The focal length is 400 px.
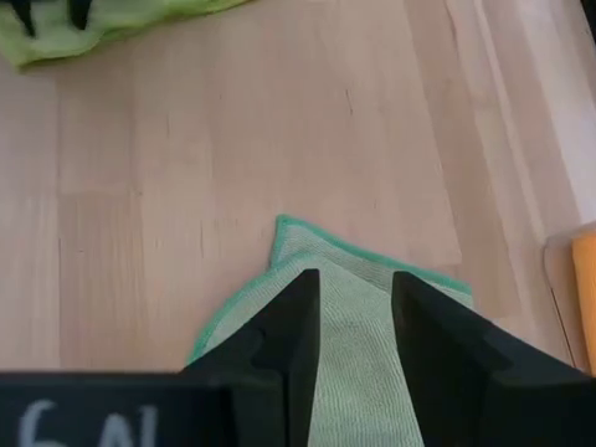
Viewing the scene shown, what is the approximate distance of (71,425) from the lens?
0.036 meters

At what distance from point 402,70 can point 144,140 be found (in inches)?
8.76

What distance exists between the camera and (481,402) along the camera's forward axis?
0.060 m

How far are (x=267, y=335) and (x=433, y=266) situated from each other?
26.4cm

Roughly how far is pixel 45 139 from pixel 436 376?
275 millimetres

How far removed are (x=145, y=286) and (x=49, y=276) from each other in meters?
0.053

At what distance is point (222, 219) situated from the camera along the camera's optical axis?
278 millimetres

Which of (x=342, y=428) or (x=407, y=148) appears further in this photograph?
(x=407, y=148)

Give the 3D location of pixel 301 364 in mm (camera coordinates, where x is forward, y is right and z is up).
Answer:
(75, 1, -26)

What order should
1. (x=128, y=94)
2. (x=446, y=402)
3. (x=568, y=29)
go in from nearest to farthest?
(x=446, y=402) → (x=128, y=94) → (x=568, y=29)

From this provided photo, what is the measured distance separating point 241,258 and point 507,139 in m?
0.266

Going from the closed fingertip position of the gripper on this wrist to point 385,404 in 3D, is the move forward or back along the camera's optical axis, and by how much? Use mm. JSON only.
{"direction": "forward", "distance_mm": 107}

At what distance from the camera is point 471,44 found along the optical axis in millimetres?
380

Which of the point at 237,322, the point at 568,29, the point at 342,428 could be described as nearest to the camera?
the point at 342,428

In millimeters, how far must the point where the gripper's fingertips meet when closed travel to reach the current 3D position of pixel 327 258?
167

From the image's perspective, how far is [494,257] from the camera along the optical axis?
325 mm

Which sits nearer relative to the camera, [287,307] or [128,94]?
[287,307]

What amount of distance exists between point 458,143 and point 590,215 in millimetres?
151

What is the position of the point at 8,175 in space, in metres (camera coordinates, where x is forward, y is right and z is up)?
(0.252, -0.174, 0.029)

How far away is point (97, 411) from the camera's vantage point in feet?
0.117

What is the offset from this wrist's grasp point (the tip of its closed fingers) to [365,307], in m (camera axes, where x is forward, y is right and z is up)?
(0.137, 0.024, -0.033)

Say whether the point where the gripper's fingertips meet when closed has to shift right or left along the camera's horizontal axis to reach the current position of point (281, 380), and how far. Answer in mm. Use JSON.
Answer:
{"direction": "left", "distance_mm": 20}

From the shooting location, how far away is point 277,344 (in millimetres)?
67

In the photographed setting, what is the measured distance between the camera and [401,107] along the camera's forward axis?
33.9 cm

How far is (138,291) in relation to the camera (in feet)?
0.834

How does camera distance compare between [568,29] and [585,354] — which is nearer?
[585,354]

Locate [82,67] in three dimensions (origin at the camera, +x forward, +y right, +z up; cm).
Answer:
(28.0, -14.5, 10.5)
